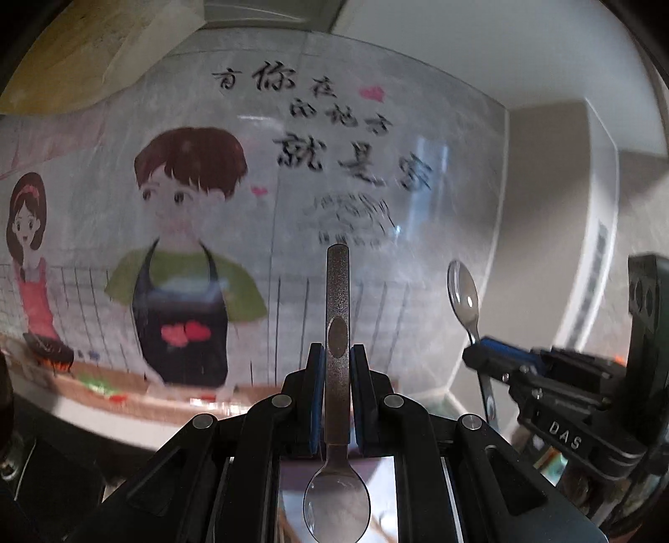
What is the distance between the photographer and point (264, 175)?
0.301 metres

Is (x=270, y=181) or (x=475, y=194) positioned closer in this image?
(x=270, y=181)

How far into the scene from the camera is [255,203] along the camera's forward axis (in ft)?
1.020

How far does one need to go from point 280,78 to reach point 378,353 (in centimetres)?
46.2

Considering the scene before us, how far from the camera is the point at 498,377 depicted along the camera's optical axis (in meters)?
0.129

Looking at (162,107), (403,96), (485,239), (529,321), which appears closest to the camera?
(162,107)

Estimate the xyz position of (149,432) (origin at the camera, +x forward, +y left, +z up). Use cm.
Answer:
(33.2, 35.7, -28.8)

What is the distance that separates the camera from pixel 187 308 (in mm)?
331

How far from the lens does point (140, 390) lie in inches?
13.74

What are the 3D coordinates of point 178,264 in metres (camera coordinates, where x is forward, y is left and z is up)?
(0.308, 0.216, 0.025)

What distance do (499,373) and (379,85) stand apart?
37.9cm

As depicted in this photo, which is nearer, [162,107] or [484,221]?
[162,107]

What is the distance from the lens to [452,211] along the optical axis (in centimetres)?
38.4

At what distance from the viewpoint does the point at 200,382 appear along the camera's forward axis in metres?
0.374

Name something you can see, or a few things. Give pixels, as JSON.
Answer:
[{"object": "metal spoon", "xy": [338, 292]}]

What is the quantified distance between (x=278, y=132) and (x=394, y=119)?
16.7 centimetres

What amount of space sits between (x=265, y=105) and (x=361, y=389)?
33.9cm

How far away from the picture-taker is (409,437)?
0.202ft
